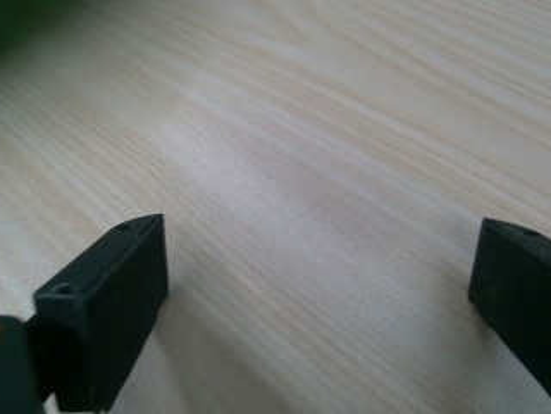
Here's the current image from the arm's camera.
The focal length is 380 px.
In this image, the depth of the point at <546, 388> is roughly 6.7 cm.
The depth at the point at <209, 311> is 10.0 cm.
The point at <190, 62> has a depth from the camera of 14.5 cm.
The range from the camera to the point at <352, 354> is 9.4 cm.
Measured from the camera, the point at <105, 130> is 13.0 cm away.
Between the point at <546, 388> and the point at <105, 130>, the distance is 13.9 cm.
The range from the camera to the point at <427, 202> is 11.4 cm.
Taking depth into account, the point at <427, 202> and the point at <352, 354> are 5.2 cm apart.
